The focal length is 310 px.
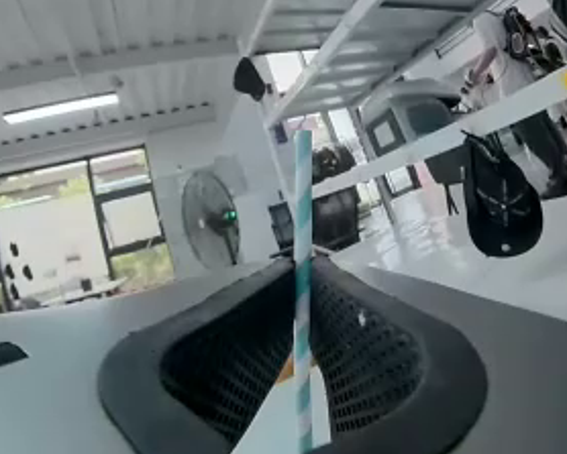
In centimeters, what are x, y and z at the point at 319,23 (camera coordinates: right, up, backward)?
(19.2, 107.0, -138.2)

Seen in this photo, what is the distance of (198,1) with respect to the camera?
6.838 feet

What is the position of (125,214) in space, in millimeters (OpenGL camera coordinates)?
(-2282, 72, -4344)

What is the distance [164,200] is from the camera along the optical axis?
4.268 m

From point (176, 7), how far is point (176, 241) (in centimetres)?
306.8

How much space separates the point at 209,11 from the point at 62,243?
3783 millimetres

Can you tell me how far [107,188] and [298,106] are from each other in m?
3.877

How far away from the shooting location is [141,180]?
4.402 m

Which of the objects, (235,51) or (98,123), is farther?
(98,123)

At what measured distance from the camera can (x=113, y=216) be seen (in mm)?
4291

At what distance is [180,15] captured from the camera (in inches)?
87.07

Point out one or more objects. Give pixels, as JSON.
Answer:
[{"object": "straw", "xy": [302, 202]}]

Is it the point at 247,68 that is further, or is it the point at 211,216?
the point at 211,216

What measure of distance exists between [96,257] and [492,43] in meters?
5.153

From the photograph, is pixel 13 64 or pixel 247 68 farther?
pixel 13 64

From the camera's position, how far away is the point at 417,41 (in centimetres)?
104.1

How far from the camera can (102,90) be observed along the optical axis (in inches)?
120.70

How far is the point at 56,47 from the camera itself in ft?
6.793
